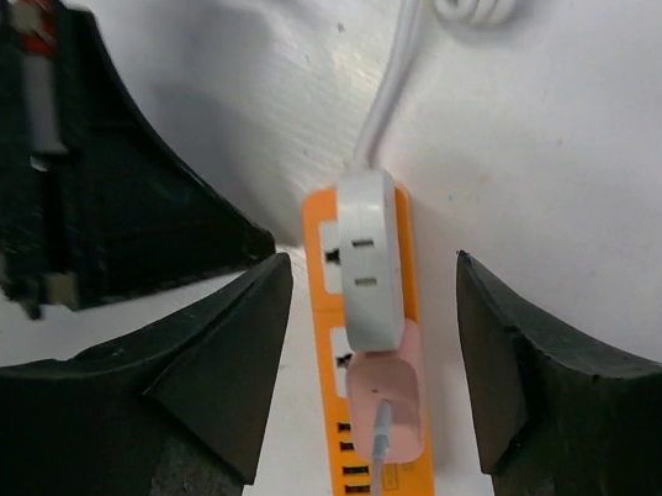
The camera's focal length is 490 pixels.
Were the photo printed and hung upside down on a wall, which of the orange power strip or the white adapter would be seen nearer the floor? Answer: the white adapter
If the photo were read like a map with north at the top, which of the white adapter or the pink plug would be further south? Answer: the pink plug
